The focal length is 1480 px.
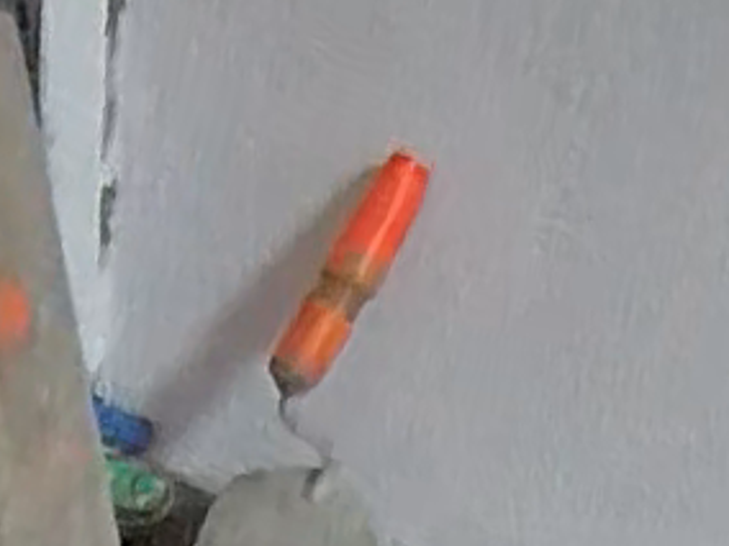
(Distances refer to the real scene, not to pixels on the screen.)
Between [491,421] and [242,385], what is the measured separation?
154 millimetres

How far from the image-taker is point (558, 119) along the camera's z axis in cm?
75.7

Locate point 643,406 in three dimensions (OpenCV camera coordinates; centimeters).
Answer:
(15.4, 7.4, 81.2)

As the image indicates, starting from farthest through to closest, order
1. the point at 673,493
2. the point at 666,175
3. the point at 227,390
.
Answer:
the point at 227,390, the point at 673,493, the point at 666,175

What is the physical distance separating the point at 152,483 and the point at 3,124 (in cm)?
21.1

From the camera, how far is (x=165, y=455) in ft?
3.030

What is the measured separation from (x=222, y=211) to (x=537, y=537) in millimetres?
267

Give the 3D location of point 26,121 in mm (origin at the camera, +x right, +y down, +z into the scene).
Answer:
(-176, -79, 786)

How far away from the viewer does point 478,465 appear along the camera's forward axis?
0.874 metres

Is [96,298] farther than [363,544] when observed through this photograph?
Yes

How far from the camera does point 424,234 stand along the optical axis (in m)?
0.837

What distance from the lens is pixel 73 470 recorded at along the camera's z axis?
2.581ft

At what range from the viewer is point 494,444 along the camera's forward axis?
86.4 cm

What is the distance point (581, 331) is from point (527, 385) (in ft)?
0.174

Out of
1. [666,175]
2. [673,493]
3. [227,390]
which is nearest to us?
[666,175]

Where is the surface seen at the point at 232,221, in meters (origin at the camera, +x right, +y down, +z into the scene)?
(-0.077, -0.030, 0.877)

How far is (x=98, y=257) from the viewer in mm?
934

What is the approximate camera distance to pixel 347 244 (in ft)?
2.740

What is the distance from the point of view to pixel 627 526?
82.8cm

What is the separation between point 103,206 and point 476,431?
0.875ft

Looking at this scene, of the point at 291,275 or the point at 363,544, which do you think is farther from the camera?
the point at 291,275

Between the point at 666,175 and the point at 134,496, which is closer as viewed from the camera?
the point at 666,175

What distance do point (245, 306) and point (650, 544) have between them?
0.904 feet
